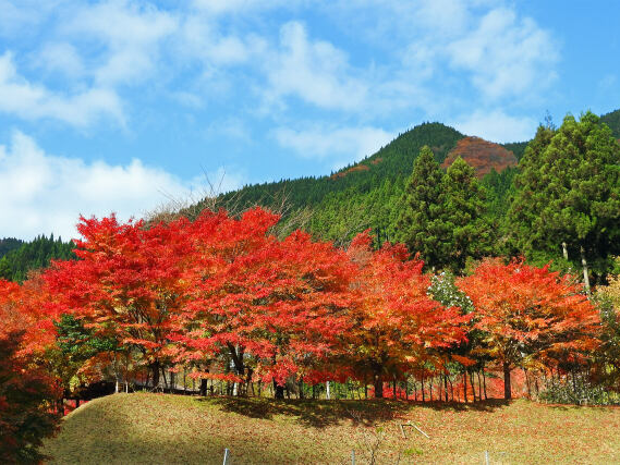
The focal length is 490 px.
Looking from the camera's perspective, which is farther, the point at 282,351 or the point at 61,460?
the point at 282,351

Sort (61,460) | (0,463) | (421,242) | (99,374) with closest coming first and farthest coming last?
1. (0,463)
2. (61,460)
3. (99,374)
4. (421,242)

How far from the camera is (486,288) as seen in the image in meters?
28.3

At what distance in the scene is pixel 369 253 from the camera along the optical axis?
4409 cm

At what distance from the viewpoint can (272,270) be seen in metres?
23.1

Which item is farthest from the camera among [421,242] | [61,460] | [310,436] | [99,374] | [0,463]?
[421,242]

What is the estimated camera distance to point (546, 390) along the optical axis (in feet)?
102

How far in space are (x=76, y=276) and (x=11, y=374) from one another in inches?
408

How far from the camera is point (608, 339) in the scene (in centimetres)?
2859

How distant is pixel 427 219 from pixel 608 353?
21641 millimetres

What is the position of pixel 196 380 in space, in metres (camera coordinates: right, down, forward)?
(-8.74, 11.42, 37.15)

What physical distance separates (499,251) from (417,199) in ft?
30.0

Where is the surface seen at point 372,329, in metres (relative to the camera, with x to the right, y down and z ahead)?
(3.34, 5.24, 26.35)

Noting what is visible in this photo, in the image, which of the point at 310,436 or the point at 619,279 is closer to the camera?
the point at 310,436

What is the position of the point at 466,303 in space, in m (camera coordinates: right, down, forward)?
(9.32, 4.22, 29.17)

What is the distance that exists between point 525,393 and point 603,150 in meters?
22.1

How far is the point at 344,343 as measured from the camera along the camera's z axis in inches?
1029

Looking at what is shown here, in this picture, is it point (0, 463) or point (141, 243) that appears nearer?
point (0, 463)

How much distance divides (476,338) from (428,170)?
2462 centimetres

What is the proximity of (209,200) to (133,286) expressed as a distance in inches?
825

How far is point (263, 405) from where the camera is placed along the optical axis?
976 inches

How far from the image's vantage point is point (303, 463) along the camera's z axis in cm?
2025

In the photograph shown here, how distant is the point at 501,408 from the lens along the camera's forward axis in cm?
2735
